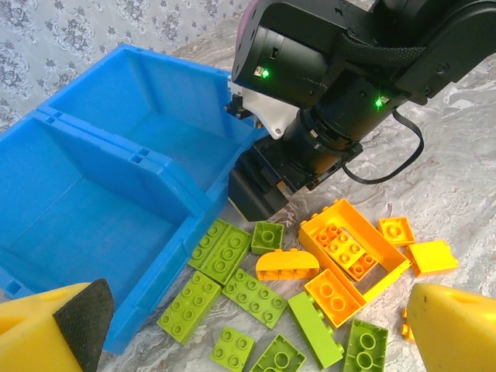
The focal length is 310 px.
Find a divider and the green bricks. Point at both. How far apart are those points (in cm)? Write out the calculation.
Divider: pixel (116, 155), depth ≈ 30.4 cm
Green bricks: pixel (256, 298), depth ≈ 31.1 cm
Difference across the image ≈ 20.2 cm
Depth difference = 31.1 - 30.4 = 0.7 cm
Distance = √(difference across the image² + depth difference²) = √(20.2² + 0.7²) = 20.2 cm
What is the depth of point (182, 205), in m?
0.32
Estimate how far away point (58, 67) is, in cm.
48.9
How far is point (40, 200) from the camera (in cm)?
38.9
